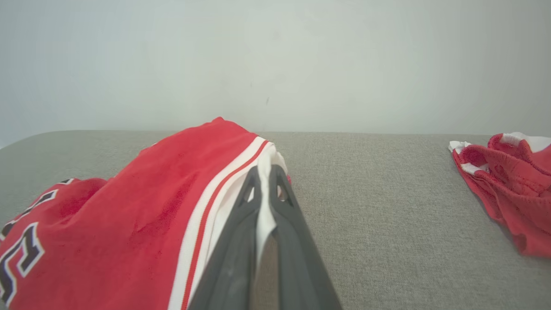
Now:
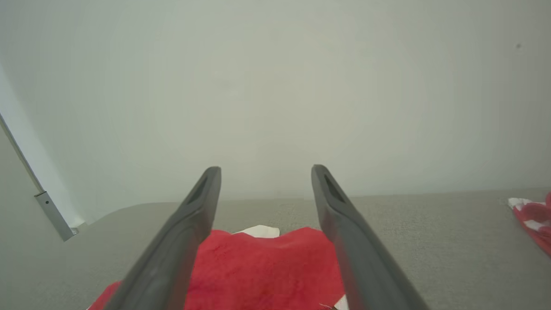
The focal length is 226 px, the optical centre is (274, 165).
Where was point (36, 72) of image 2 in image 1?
out of view
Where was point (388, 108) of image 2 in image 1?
[347, 32]
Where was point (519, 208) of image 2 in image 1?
[459, 151]
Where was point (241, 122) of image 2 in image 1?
[173, 31]
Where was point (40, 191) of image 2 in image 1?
out of view
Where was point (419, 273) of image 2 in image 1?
[342, 210]
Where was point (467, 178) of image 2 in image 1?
[414, 122]
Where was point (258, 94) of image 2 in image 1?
out of view
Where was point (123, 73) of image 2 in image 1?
out of view
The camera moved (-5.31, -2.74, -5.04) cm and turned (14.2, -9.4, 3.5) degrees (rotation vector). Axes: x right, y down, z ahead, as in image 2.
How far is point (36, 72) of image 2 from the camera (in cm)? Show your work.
Match in image 1: out of view, so can't triangulate
Estimated depth ≈ 79.4 cm
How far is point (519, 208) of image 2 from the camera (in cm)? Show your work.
Match in image 1: (459, 151)
Lens distortion: too large to triangulate
Estimated depth ≈ 27.6 cm
